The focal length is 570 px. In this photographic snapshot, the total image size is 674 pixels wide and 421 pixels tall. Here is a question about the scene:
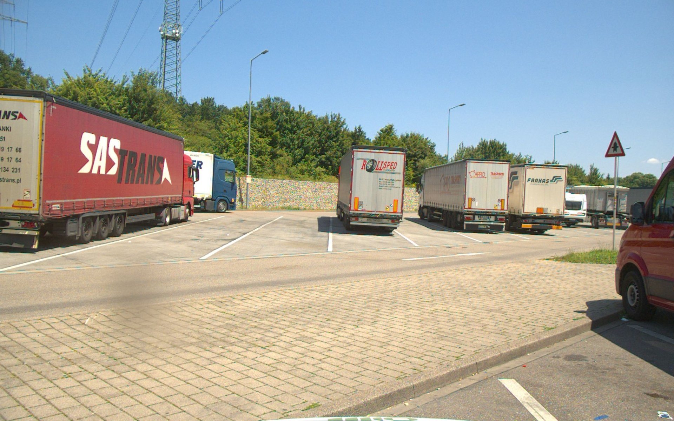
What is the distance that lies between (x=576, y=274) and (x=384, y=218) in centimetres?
1678

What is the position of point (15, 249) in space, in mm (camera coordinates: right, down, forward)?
(-8884, 1112, 15390)

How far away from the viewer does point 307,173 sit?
189ft

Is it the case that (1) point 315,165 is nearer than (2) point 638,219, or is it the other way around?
(2) point 638,219

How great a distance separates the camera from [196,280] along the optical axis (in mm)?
11061

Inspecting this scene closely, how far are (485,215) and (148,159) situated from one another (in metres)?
18.8

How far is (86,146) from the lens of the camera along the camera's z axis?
17050mm

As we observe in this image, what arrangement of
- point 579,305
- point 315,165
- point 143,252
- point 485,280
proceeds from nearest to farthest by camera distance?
point 579,305 → point 485,280 → point 143,252 → point 315,165

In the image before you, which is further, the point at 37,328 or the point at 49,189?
the point at 49,189

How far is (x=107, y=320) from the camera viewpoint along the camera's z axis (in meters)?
6.51

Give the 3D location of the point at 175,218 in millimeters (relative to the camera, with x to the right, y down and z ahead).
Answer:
(-8055, 520, 27324)

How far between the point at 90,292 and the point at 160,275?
7.98 feet

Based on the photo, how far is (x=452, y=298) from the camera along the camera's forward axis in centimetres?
867

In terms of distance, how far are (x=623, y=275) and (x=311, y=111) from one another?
52.3m

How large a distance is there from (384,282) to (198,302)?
3.69m

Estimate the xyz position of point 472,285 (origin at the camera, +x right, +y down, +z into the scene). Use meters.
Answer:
(2.31, 1.33, 10.04)

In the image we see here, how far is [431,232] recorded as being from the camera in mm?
30664

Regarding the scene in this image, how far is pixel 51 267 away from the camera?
12.8 metres

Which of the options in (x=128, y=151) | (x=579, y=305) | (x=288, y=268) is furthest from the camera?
(x=128, y=151)

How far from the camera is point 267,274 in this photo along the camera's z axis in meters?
12.1

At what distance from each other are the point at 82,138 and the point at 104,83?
30.8 m

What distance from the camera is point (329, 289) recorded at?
9.19m
